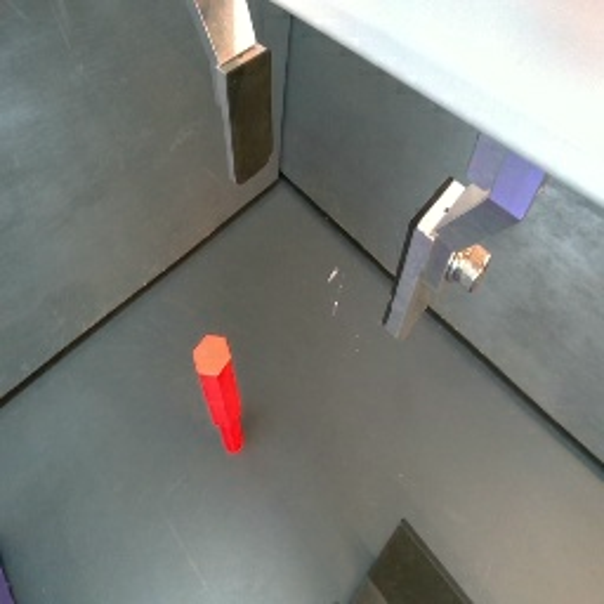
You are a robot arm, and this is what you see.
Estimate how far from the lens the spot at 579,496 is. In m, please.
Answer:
0.278 m
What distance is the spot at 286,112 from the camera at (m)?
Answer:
0.424 m
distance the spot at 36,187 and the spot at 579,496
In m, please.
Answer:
0.473 m
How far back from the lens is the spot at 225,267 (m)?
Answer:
0.380 m
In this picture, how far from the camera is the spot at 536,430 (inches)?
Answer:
11.9 in
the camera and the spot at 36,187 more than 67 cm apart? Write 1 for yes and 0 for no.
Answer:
0
